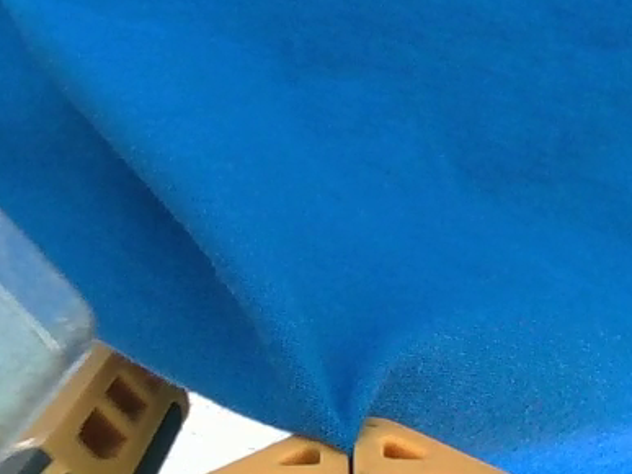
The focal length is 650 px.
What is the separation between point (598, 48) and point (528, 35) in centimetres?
1.9

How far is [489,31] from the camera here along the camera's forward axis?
6.66 inches

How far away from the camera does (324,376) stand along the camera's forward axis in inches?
3.74

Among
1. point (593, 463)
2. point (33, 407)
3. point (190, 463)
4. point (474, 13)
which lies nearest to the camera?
point (33, 407)

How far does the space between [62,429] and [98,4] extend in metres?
0.112

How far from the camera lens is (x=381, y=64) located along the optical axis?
174mm

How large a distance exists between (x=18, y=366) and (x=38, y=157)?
0.457ft

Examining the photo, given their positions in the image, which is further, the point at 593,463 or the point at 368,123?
the point at 368,123

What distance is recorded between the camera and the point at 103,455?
140mm

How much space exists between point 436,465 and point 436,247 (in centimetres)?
8.4

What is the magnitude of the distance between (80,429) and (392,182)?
0.092m

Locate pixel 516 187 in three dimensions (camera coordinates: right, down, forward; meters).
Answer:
(0.053, -0.013, 0.168)

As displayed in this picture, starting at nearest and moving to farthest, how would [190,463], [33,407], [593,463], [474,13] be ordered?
1. [33,407]
2. [593,463]
3. [474,13]
4. [190,463]

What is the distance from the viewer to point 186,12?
0.584ft

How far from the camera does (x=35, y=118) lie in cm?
19.3

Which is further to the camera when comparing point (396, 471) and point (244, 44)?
point (244, 44)

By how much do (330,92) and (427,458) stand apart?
0.116 meters

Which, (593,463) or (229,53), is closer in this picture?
(593,463)

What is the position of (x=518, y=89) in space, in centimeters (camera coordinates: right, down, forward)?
(5.4, -4.0, 16.9)

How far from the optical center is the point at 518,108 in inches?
6.65

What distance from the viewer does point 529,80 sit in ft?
0.552

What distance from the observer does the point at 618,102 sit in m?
0.166

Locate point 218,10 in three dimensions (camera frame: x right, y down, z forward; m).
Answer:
(-0.027, -0.063, 0.178)
